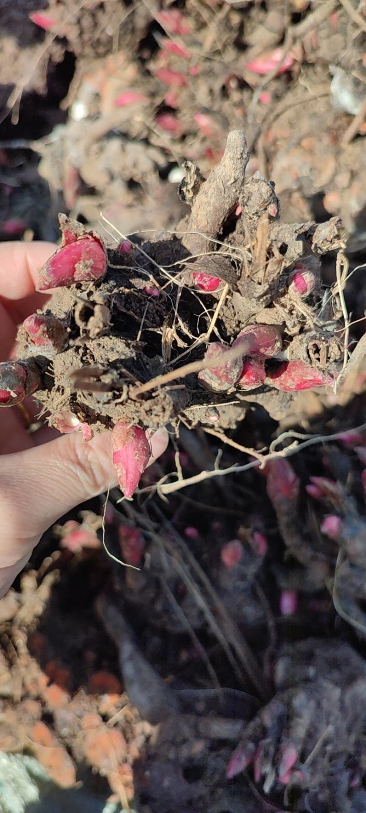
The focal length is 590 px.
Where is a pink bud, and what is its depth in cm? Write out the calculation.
Position in the image: (129, 455)
Endpoints: (128, 424), (130, 496)
Size in the image = √((130 − 128)² + (496 − 424)²) = 72 px
Actual size ≈ 2.3 cm
Depth = focal length × actual size ÷ size in the image = 590 × 2.3 ÷ 72 = 18.8 cm
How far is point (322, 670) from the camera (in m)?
0.278
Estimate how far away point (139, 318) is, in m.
0.205
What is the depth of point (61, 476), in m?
0.244
